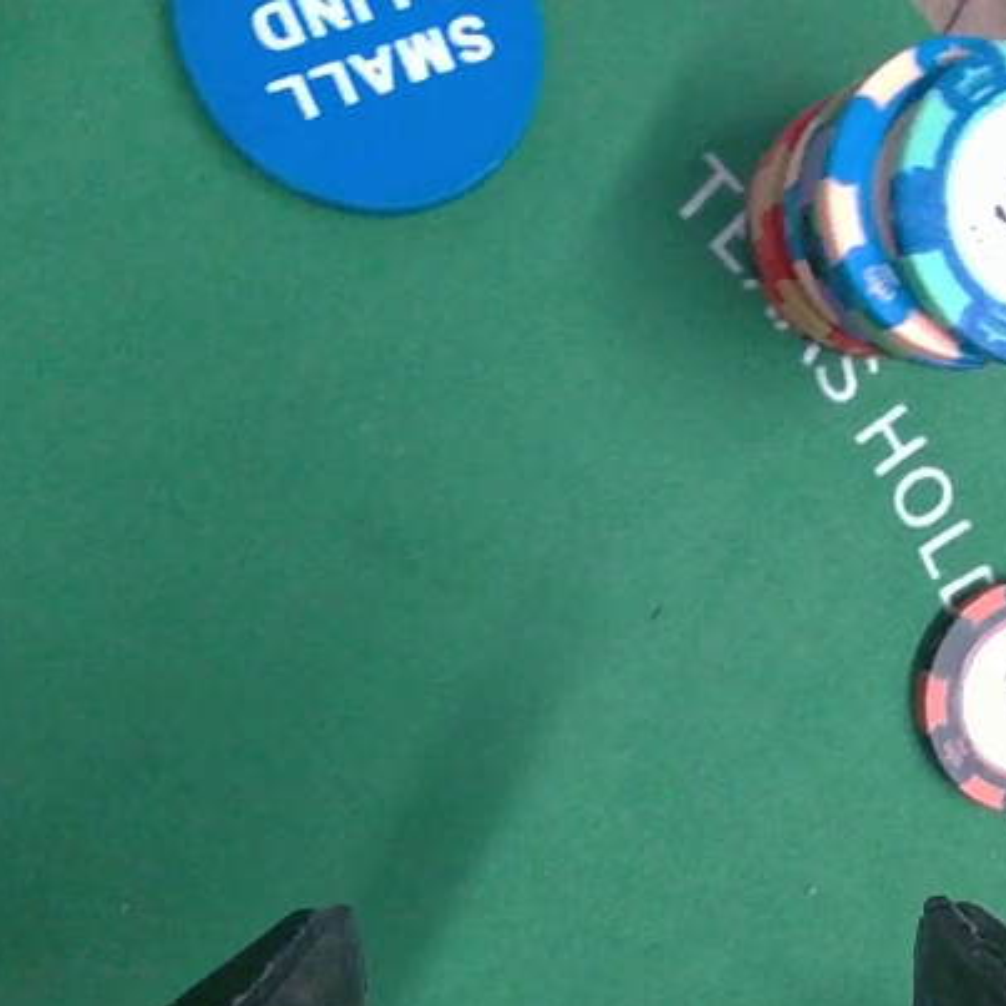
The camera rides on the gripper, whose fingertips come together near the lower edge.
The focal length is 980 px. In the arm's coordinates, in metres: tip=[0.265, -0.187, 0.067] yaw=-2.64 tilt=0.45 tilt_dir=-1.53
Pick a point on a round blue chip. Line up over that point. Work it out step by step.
Round blue chip: at (383, 106)
Where the gripper would land: (562, 820)
Offset right in the image ≈ -0.024 m
Offset up in the image ≈ 0.103 m
Image right, in the arm's axes = (cos(yaw), sin(yaw)) = (cos(-2.64), sin(-2.64)) = (-0.877, -0.481)
Image up, in the arm's axes = (-sin(yaw), cos(yaw)) = (0.481, -0.877)
Move = offset right · image right + offset up · image up = -0.024 · (-0.877, -0.481) + 0.103 · (0.481, -0.877) = (0.071, -0.079) m
New position = tip + move = (0.265, -0.187) + (0.071, -0.079) = (0.336, -0.266) m
Distance to move = √(0.071² + (-0.079)²) = 0.106 m
Lined up before the move (within 0.02 m)? 0.106 ≥ 0.02, so no
